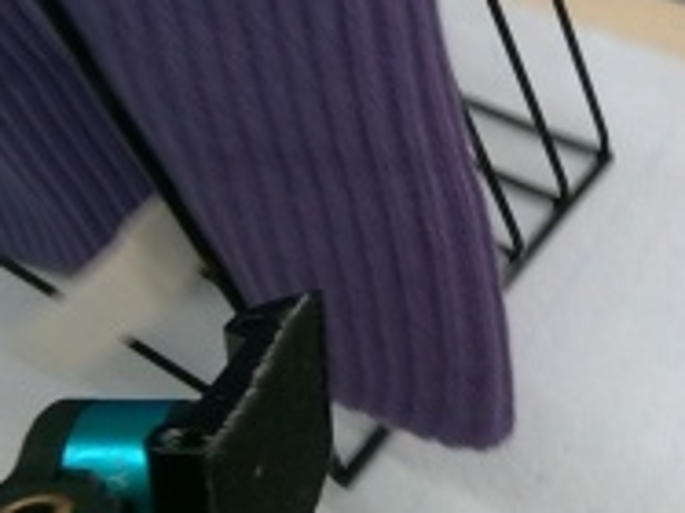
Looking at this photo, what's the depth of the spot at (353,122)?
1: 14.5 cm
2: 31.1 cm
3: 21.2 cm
1: 14.5 cm
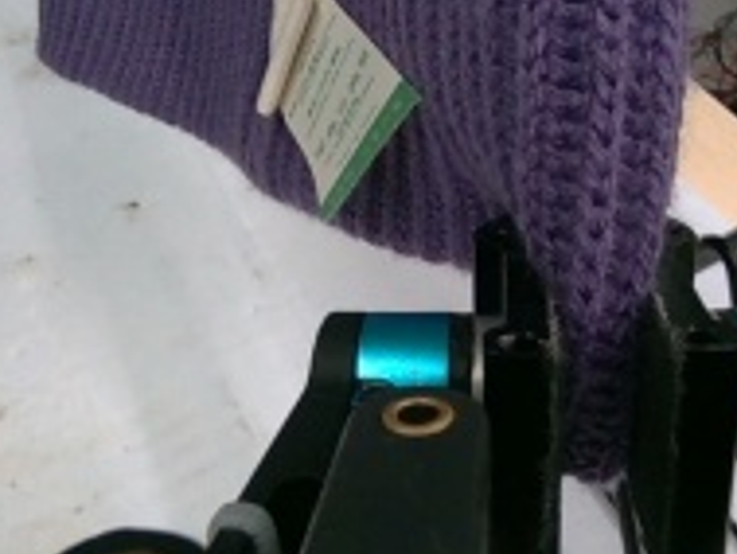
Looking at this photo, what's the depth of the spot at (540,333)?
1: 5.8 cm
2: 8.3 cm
2: 8.3 cm
